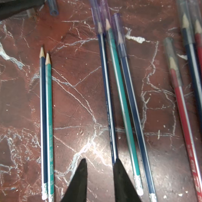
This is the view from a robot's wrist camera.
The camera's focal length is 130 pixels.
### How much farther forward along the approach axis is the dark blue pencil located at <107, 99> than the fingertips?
About 6.3 centimeters.

